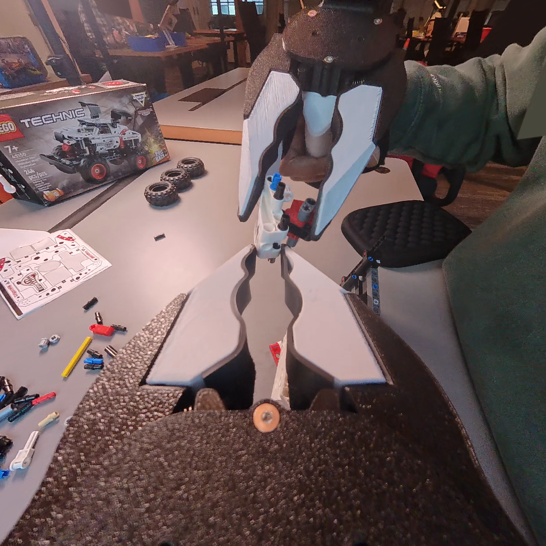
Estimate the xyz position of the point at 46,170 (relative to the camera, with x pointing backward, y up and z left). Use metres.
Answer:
(-0.387, 0.173, 0.382)

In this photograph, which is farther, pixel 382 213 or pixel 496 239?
pixel 382 213

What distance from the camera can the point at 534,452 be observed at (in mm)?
152

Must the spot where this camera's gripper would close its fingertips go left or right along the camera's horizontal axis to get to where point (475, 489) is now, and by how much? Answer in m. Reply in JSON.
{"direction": "right", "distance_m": 0.040}

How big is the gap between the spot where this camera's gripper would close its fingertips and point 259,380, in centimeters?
13.2

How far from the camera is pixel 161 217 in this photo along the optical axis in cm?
39.1

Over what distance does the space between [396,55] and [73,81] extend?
0.695 metres

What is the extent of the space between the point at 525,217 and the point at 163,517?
0.989ft

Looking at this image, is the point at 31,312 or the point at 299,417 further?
the point at 31,312

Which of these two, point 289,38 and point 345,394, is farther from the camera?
point 289,38

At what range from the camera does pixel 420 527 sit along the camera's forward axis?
0.125 ft

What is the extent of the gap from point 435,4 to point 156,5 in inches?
179.27

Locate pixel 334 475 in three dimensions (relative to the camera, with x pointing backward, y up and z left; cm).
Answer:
(-4.4, -3.9, -1.2)

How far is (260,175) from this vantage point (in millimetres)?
135

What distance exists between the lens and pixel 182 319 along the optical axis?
8.3 cm

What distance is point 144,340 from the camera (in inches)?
2.95

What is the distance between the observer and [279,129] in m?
0.146

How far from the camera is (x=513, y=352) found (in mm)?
178

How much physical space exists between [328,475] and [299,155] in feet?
0.703

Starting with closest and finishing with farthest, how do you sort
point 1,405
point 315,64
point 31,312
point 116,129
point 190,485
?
point 190,485 < point 315,64 < point 1,405 < point 31,312 < point 116,129

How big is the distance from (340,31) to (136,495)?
0.234 metres

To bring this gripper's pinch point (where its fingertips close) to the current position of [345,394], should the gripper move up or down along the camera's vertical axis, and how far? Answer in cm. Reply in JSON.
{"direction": "down", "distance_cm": 4.8}

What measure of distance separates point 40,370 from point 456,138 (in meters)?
0.525

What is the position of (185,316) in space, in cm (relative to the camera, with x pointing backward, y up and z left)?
(-8.4, -1.6, 3.2)

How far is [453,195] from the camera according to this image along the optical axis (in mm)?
952

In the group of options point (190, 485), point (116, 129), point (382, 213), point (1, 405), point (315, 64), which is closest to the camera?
point (190, 485)

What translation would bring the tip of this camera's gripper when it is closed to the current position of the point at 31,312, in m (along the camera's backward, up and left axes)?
(-0.111, -0.060, 0.277)
